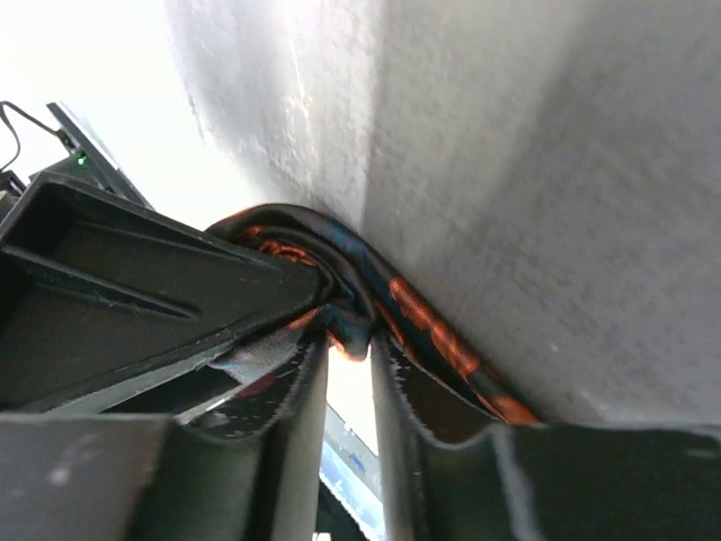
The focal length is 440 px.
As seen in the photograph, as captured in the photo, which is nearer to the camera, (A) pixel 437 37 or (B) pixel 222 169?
(A) pixel 437 37

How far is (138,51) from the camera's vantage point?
0.172 meters

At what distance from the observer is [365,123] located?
0.302 feet

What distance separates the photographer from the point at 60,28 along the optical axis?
25.1cm

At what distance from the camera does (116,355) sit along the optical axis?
0.111 metres

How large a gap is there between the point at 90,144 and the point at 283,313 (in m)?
0.445

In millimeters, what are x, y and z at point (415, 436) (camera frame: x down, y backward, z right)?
(26, -72, 9)

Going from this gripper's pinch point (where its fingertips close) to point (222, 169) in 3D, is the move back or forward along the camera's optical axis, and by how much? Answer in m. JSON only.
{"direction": "forward", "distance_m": 0.034}

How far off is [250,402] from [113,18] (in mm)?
172

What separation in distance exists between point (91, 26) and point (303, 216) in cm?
15.8

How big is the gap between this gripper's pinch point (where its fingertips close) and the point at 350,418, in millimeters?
169

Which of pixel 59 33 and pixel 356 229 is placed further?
pixel 59 33

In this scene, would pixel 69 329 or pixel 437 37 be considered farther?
pixel 69 329

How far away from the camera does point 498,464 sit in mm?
43

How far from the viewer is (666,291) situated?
0.063 meters

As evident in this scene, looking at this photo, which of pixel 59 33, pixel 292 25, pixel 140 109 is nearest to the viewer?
pixel 292 25

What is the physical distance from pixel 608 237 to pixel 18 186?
536mm

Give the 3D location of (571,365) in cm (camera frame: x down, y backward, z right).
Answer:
(1.8, -8.9, 4.3)

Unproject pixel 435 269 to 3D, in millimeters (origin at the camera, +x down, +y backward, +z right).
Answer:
(-1, -106, 18)

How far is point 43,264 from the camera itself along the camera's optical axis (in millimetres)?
112

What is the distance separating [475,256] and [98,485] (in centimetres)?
7.6

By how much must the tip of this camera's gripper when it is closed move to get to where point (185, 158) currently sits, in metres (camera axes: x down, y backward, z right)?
(-0.077, -0.068, -0.083)

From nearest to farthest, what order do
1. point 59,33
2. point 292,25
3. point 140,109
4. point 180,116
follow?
point 292,25 < point 180,116 < point 140,109 < point 59,33

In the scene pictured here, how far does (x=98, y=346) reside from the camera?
11.2cm

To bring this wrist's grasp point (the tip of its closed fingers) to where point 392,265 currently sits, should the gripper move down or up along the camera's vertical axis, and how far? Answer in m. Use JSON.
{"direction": "up", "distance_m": 0.023}

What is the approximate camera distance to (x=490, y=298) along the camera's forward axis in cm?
9.6
